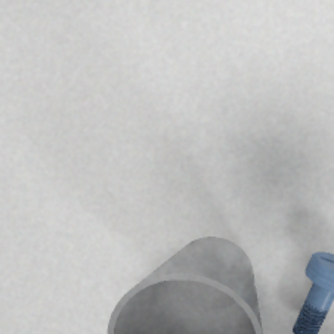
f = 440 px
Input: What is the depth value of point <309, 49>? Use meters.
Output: 0.235 meters or so.
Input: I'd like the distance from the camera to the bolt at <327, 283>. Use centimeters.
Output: It's about 22.5 centimeters away.
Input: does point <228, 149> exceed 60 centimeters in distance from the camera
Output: No
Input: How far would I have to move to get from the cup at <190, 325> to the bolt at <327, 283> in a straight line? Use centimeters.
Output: Best guess: 8.7 centimeters.
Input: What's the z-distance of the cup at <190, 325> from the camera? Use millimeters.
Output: It's roughly 257 millimeters from the lens.
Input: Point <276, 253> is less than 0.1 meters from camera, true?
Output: No
